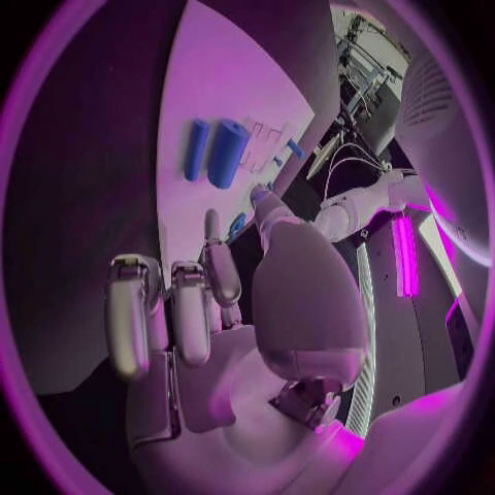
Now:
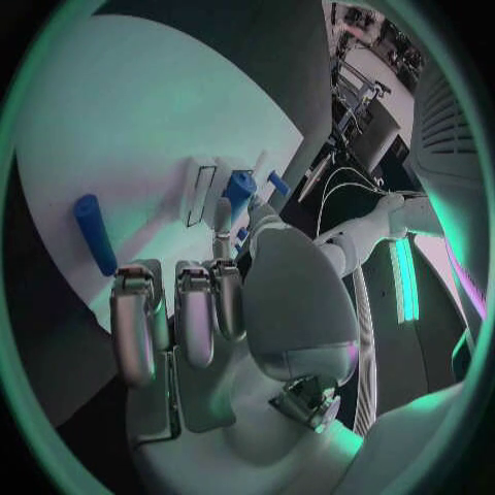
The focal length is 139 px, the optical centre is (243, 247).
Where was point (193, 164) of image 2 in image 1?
[250, 120]
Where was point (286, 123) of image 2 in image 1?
[302, 101]
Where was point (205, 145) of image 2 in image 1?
[256, 110]
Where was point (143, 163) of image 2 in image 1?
[227, 111]
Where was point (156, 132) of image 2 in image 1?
[237, 95]
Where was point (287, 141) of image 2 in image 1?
[302, 115]
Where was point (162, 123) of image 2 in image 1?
[241, 91]
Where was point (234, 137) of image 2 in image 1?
[271, 108]
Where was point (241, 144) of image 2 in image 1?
[274, 113]
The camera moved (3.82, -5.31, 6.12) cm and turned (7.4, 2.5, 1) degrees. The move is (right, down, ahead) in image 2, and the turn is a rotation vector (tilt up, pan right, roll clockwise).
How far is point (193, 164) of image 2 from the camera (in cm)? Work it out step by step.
Match in image 1: (250, 120)
Lens distortion: too large to triangulate
Depth ≈ 9.6 cm
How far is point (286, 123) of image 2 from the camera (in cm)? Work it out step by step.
Match in image 1: (302, 101)
Lens distortion: too large to triangulate
Depth ≈ 16.3 cm
